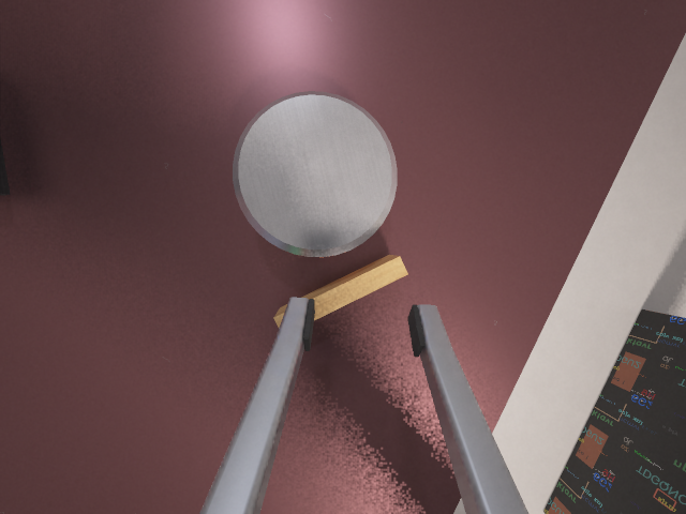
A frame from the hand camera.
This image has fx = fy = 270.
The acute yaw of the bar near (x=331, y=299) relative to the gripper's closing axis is 29 degrees.
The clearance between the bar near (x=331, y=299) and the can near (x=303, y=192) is 1.6 cm.
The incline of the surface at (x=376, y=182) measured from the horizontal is 0 degrees.
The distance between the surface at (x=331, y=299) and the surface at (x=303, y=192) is 6.0 cm.
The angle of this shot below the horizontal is 85 degrees.
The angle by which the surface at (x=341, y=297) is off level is 0 degrees.
